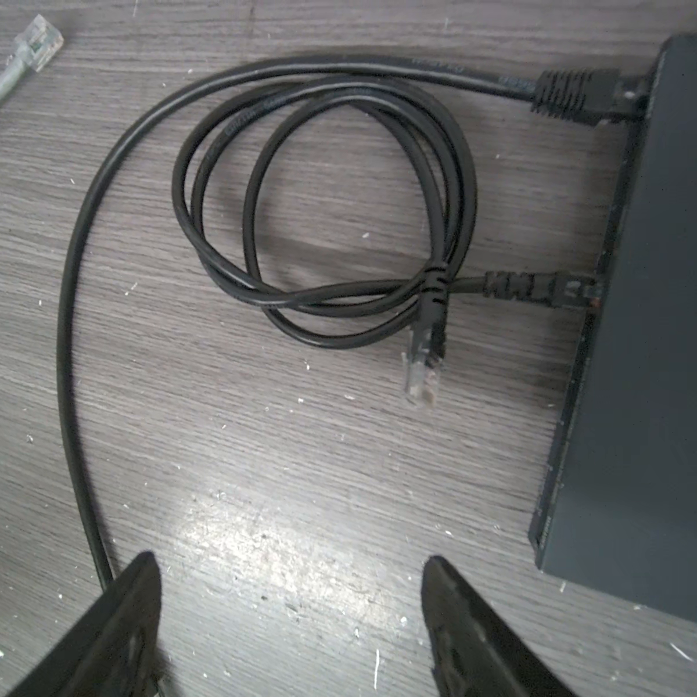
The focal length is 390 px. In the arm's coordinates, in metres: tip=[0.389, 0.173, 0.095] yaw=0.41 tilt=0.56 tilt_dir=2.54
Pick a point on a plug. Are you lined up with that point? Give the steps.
Plug: pixel (429, 325)
Spot straight below the gripper: (345, 475)
Gap right in the image ≈ 0.034 m
Gap up in the image ≈ 0.057 m
Image right, in the arm's axes = (cos(yaw), sin(yaw)) = (cos(0.41), sin(0.41)) = (0.917, 0.399)
Image up, in the arm's axes = (-sin(yaw), cos(yaw)) = (-0.399, 0.917)
Move = gap right × image right + gap up × image up = 0.034 × (0.917, 0.399) + 0.057 × (-0.399, 0.917) = (0.008, 0.066) m
Goal = tip + move = (0.389, 0.173) + (0.008, 0.066) = (0.397, 0.239) m
Distance to move = √(0.008² + 0.066²) = 0.066 m
Lined up (within 0.02 m)? 0.066 ≥ 0.02, so no
